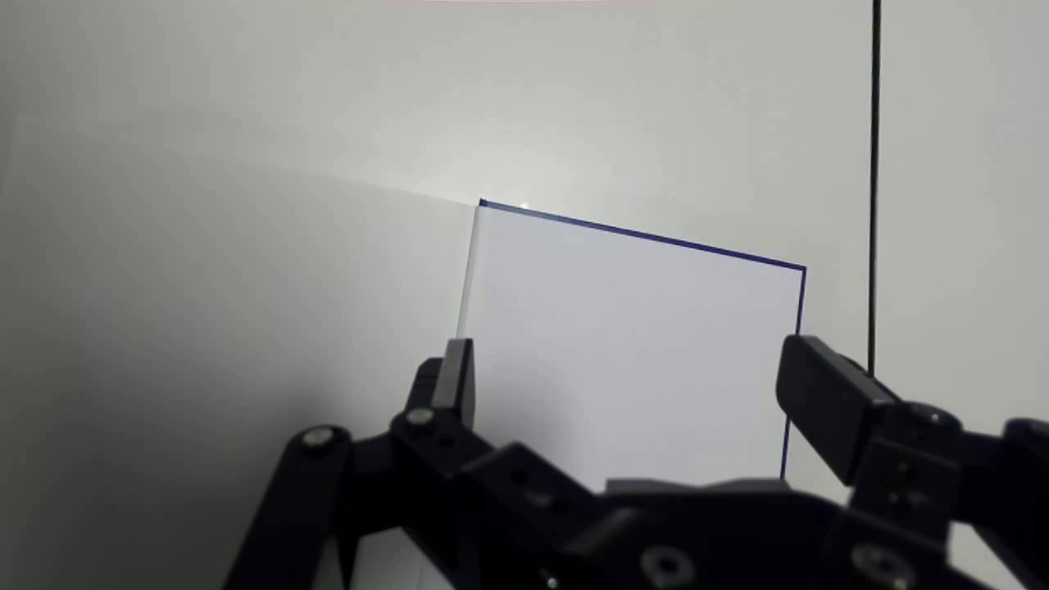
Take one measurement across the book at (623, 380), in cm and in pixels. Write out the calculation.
True size ≈ 15.4 cm
Endpoints: (605, 481), (650, 234)
Size in the image = √((650 − 605)² + (481 − 234)²) = 251 px
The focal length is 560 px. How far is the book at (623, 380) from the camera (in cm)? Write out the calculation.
Depth = focal length × true size ÷ size in the image = 560 × 15.4 ÷ 251 = 34.4 cm
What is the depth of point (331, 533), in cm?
8.6
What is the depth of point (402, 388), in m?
0.305
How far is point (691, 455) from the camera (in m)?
0.353
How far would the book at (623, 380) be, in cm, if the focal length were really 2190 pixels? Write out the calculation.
Depth = focal length × true size ÷ size in the image = 2190 × 15.4 ÷ 251 = 134.4 cm
